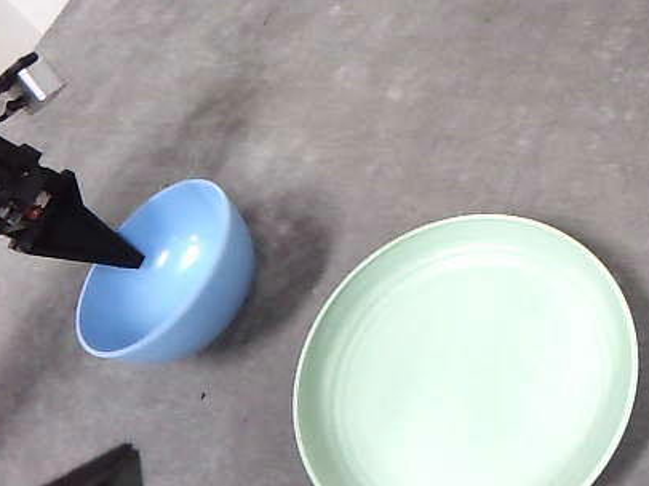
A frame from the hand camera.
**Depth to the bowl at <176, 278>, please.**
The depth is 541 mm.

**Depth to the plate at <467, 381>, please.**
The depth is 398 mm.

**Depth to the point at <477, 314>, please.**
The depth is 417 mm.

